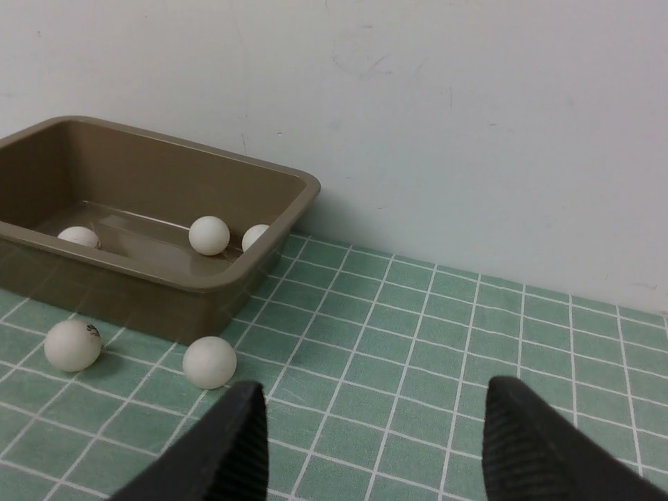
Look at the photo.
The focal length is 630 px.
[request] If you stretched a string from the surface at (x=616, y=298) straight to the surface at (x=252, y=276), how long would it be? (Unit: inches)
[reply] Around 14.9 in
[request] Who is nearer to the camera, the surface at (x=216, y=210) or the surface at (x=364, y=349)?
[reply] The surface at (x=364, y=349)
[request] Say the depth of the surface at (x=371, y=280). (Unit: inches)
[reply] Around 25.7 in
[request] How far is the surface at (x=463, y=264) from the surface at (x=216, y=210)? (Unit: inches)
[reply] Around 10.8 in
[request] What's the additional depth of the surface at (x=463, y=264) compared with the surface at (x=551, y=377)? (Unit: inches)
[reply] Around 5.3 in
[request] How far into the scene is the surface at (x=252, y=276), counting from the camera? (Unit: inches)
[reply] Around 22.6 in
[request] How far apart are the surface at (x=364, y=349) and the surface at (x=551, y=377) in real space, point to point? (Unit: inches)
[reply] Around 6.5 in
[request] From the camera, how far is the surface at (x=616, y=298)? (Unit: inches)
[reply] Around 25.7 in
